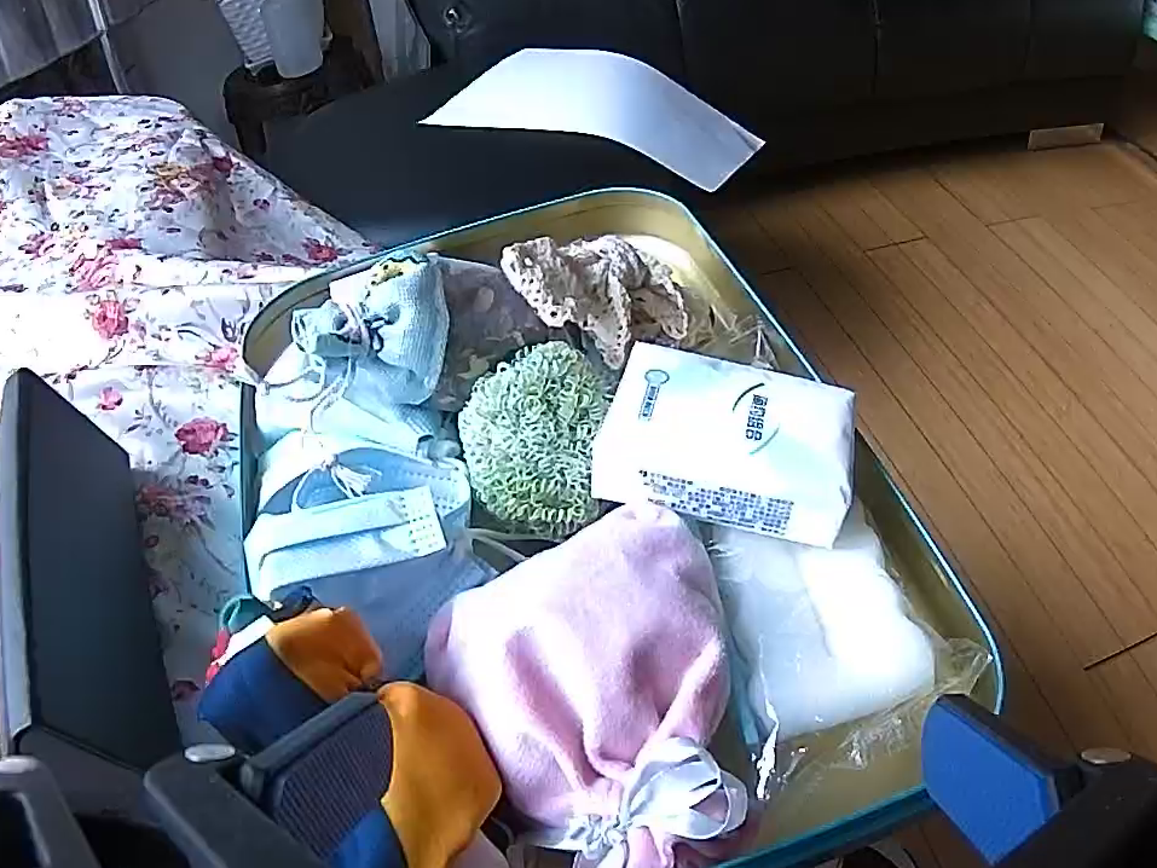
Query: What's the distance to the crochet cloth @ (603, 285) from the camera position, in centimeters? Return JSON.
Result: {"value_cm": 31.5}
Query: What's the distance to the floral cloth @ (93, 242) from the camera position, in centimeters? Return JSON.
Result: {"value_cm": 43.5}
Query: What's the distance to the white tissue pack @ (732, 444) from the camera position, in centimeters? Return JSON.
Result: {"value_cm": 25.3}
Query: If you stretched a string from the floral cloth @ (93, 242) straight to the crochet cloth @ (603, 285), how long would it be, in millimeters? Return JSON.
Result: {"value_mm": 338}
